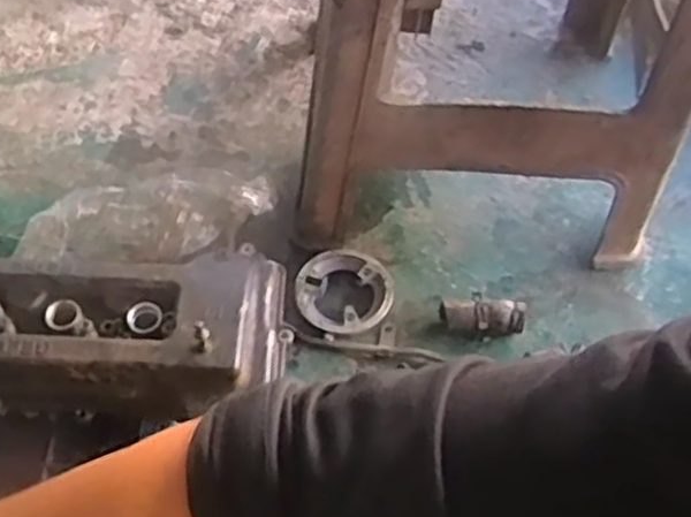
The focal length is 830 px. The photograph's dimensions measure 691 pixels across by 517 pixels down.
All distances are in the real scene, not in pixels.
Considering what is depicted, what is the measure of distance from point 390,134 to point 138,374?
383 millimetres

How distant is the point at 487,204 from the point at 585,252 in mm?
143

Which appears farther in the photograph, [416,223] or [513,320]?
[416,223]

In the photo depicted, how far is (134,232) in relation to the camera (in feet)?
3.424

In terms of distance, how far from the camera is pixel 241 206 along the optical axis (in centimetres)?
109.4

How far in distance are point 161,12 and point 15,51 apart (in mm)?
237

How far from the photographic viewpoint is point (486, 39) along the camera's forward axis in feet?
4.355

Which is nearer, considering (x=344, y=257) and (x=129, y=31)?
(x=344, y=257)

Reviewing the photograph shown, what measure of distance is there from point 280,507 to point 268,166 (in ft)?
3.135

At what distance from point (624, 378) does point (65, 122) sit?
3.645ft

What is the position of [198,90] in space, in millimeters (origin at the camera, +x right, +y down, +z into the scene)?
(-222, -254, 1256)

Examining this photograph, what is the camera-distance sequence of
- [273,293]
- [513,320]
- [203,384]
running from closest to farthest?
[203,384]
[273,293]
[513,320]

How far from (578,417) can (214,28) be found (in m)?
1.209

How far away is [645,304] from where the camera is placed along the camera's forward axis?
1.059 meters

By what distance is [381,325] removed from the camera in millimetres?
1015

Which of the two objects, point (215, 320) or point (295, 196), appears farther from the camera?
point (295, 196)

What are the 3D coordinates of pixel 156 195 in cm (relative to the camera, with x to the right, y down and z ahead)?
(-24.1, -8.1, 104.9)

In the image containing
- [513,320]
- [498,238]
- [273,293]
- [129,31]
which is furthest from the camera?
[129,31]

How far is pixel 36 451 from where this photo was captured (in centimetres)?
84.5

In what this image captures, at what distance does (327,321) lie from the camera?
1013 mm

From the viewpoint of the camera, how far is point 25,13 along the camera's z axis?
4.342 feet

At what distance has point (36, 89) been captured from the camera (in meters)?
1.200

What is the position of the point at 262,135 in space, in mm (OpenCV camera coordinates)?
(-122, -179, 1216)
